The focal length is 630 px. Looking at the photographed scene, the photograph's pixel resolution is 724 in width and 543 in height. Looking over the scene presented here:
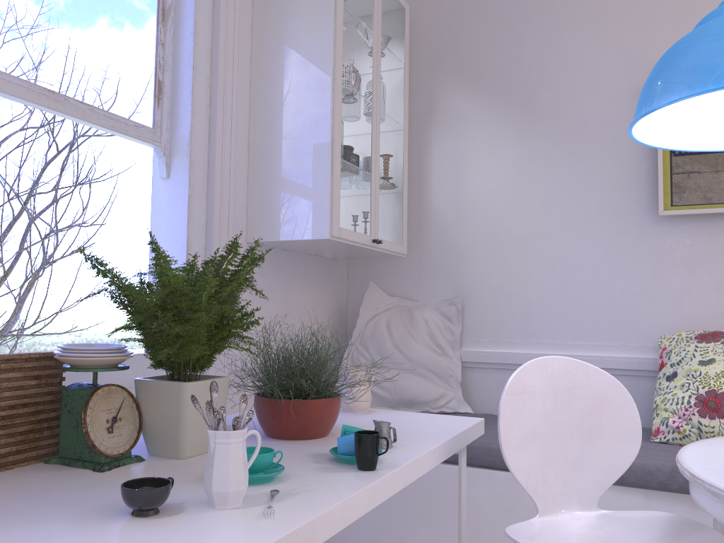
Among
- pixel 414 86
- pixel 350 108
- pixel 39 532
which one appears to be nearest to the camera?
pixel 39 532

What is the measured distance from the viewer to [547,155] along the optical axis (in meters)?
3.01

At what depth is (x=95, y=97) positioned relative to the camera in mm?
2076

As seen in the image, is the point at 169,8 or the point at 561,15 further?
the point at 561,15

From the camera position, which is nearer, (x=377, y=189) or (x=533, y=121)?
(x=377, y=189)

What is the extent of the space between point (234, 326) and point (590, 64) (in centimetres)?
226

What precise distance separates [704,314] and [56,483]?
2547 mm

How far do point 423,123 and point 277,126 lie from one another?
1019 mm

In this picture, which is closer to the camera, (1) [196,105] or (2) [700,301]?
(1) [196,105]

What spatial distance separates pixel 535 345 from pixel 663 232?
0.76 meters

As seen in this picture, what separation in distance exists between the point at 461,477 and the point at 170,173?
1497 millimetres

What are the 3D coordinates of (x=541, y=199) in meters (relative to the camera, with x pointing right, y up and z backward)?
(0.86, 0.35, -3.01)

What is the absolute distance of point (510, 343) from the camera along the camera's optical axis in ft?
9.91

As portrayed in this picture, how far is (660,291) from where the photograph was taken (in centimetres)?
277

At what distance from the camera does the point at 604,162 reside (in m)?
2.90

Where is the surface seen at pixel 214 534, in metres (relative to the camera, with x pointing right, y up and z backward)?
(-0.22, -0.39, -0.93)

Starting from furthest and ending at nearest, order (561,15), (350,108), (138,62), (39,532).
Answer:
(561,15) > (350,108) > (138,62) > (39,532)

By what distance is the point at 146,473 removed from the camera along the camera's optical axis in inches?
50.2

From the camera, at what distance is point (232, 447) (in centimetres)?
105

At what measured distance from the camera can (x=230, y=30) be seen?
2489mm

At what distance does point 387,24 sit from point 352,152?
2.55 ft

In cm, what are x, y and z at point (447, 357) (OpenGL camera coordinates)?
(42, -42, -309)

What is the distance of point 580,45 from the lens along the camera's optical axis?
2982 mm
